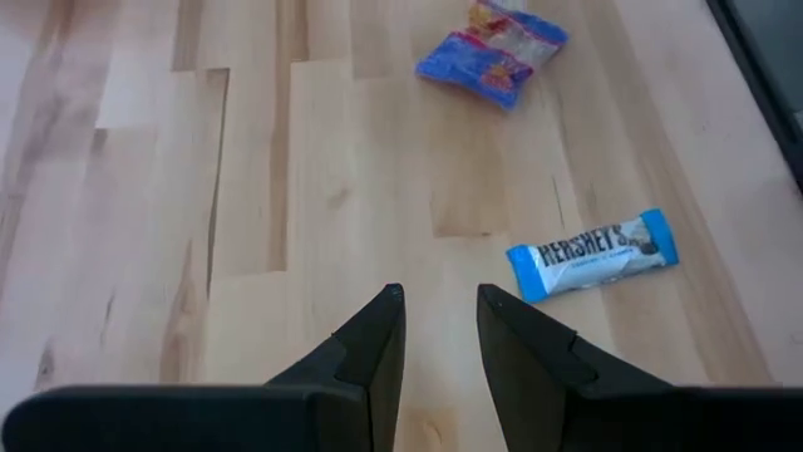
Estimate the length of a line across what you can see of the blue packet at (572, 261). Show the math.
Real span ≈ 9.4 cm
Endpoints: (516, 277), (672, 234)
Apparent span = √((672 - 516)² + (277 - 234)²) = 162 px
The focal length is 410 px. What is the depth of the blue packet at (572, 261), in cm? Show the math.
Distance = focal length × real span / apparent span = 410 × 9.4 / 162 = 23.8 cm
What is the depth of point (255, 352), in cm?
21.8
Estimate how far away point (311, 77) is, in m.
0.29
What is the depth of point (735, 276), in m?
0.23
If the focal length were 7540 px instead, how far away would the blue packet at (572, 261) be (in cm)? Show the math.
Distance = focal length × real span / apparent span = 7540 × 9.4 / 162 = 437.5 cm
